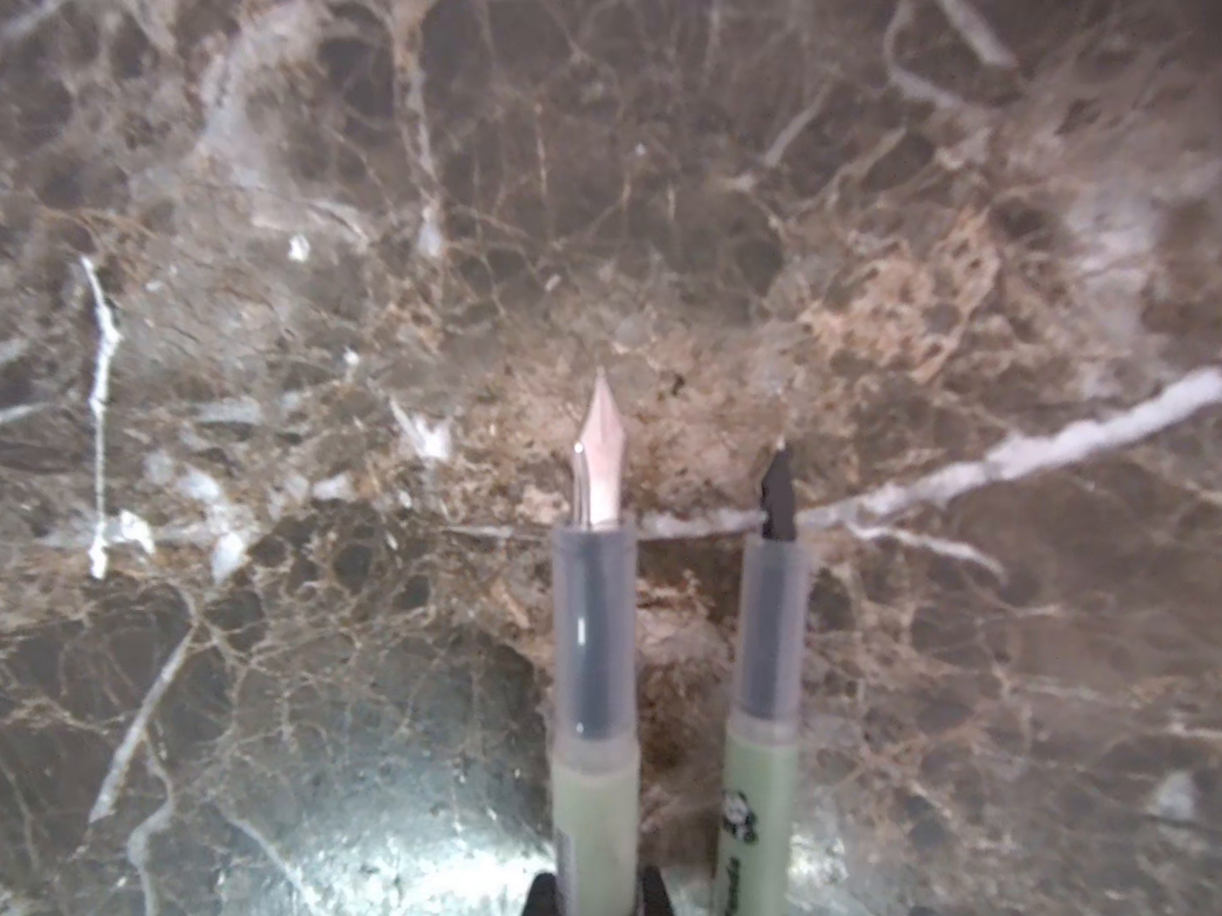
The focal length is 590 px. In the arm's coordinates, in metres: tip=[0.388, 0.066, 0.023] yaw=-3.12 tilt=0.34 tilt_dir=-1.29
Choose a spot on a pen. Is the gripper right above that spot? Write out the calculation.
Pen: pixel (759, 769)
Going straight down, the gripper lands at: (617, 861)
Gap right in the picture: about 0.022 m
Gap up in the picture: about 0.014 m
Picture right, in the arm's axes = (cos(yaw), sin(yaw)) = (cos(-3.12), sin(-3.12)) = (-1.000, -0.022)
Picture up, in the arm's axes = (-sin(yaw), cos(yaw)) = (0.022, -1.000)
Move = gap right * picture right + gap up * picture up = 0.022 * (-1.000, -0.022) + 0.014 * (0.022, -1.000) = (-0.022, -0.014) m
Target = tip + move = (0.388, 0.066) + (-0.022, -0.014) = (0.366, 0.052) m
Distance to move = sqrt((-0.022)^2 + (-0.014)^2) = 0.026 m
Lined up (within 0.02 m)? 0.026 >= 0.02, so no
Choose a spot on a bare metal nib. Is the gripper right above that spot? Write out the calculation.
Bare metal nib: pixel (602, 418)
Going straight down, the gripper lands at: (617, 861)
Gap right in the picture: about -0.005 m
Gap up in the picture: about 0.066 m
Picture right, in the arm's axes = (cos(yaw), sin(yaw)) = (cos(-3.12), sin(-3.12)) = (-1.000, -0.022)
Picture up, in the arm's axes = (-sin(yaw), cos(yaw)) = (0.022, -1.000)
Move = gap right * picture right + gap up * picture up = -0.005 * (-1.000, -0.022) + 0.066 * (0.022, -1.000) = (0.006, -0.066) m
Target = tip + move = (0.388, 0.066) + (0.006, -0.066) = (0.394, 0.000) m
Distance to move = sqrt(0.006^2 + (-0.066)^2) = 0.066 m
Lined up (within 0.02 m)? 0.066 >= 0.02, so no
